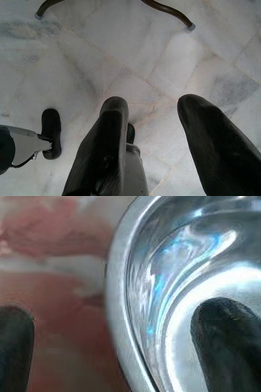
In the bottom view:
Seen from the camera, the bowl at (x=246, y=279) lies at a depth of 17.4 cm.
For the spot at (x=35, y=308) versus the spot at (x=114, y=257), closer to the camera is the spot at (x=114, y=257).
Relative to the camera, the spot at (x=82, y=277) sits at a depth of 16.8 cm.
